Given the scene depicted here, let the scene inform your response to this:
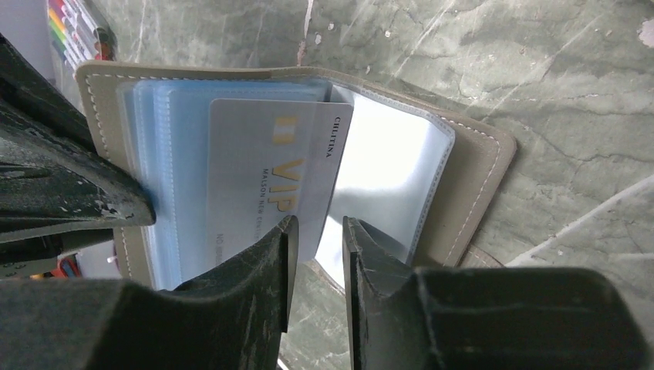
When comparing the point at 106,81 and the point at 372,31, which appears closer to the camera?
the point at 106,81

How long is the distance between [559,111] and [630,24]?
0.080ft

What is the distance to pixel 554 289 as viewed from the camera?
0.033m

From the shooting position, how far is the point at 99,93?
0.329 feet

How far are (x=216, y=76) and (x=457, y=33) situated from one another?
0.272ft

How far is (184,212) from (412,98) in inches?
3.71

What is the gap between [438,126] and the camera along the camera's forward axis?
11.0 centimetres

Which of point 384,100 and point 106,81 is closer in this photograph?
point 106,81

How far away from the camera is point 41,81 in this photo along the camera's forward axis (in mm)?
117

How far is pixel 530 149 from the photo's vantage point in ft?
0.335

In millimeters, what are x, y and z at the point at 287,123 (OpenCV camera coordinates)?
(-17, -22, 124)

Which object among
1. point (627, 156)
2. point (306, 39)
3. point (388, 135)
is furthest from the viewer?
point (306, 39)

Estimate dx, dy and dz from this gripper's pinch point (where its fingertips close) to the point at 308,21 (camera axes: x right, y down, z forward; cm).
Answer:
(-0.5, -9.1, 0.0)

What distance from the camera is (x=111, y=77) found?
0.324ft

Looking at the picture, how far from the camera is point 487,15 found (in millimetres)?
102

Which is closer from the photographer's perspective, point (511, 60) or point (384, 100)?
point (511, 60)

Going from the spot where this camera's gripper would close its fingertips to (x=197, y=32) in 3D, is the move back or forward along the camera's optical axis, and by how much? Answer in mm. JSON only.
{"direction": "forward", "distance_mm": 63}

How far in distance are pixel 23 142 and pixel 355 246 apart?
10.9 centimetres

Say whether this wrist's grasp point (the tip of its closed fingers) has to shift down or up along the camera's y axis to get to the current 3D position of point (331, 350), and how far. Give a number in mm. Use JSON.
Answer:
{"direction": "down", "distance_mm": 76}

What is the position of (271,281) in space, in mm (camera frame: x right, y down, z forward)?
(-17, 28, 96)

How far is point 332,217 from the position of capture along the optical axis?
0.521ft

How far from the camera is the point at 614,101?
0.087 metres

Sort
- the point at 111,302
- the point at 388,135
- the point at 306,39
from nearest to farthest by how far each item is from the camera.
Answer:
1. the point at 111,302
2. the point at 388,135
3. the point at 306,39

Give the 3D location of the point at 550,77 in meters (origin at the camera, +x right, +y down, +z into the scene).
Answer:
(0.062, -0.030, 0.095)

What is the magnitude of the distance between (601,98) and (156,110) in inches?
5.05

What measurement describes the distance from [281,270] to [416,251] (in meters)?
0.055

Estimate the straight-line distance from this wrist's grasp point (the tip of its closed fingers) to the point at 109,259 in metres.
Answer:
0.417
